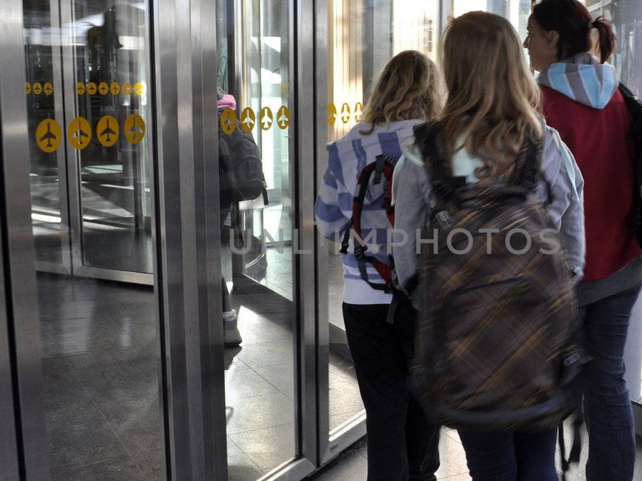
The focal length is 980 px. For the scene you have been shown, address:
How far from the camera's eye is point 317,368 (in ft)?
13.0

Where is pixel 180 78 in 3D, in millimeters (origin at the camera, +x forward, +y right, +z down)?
(3040, -427, -498)

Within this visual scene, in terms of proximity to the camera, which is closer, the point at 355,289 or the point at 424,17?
the point at 355,289

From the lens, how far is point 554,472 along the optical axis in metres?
2.67

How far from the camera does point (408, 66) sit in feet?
10.1

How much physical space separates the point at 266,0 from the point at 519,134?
1.41m

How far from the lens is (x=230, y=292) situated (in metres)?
3.49

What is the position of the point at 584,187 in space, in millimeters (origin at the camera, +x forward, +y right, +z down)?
(3340, 913, -185)

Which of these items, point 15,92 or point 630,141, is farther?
point 630,141

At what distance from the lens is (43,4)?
2573 mm

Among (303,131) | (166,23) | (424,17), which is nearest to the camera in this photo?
(166,23)

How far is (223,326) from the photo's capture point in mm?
3314

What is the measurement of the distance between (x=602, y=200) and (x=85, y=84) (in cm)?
177

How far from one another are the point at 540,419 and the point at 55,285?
134 centimetres

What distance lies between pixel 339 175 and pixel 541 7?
992 millimetres

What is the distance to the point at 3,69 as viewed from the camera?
7.87 ft

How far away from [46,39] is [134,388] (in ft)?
3.66

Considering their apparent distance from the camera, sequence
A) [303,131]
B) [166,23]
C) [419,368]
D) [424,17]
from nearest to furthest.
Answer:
[419,368], [166,23], [303,131], [424,17]

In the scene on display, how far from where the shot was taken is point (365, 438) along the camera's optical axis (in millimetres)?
4538

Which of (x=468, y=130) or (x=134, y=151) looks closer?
(x=468, y=130)

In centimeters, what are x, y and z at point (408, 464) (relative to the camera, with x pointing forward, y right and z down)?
(356, 32, 82)

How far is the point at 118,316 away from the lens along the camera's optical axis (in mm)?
3020

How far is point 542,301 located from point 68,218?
1.28 m
